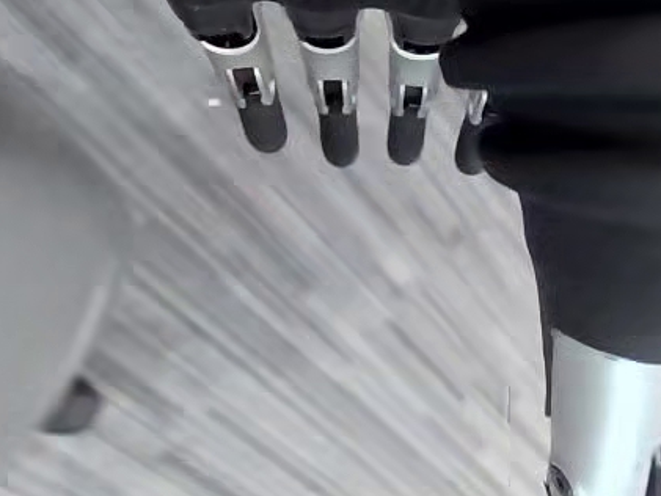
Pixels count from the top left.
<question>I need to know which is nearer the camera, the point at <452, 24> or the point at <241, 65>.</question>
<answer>That would be the point at <452, 24>.</answer>
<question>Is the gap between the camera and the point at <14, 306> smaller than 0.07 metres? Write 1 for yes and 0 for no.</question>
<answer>0</answer>
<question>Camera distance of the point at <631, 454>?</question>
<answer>0.081 metres.</answer>
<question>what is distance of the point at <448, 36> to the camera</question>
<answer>I'd estimate 0.131 metres.</answer>
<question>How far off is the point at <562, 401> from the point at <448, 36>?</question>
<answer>Just about 0.098 metres.</answer>
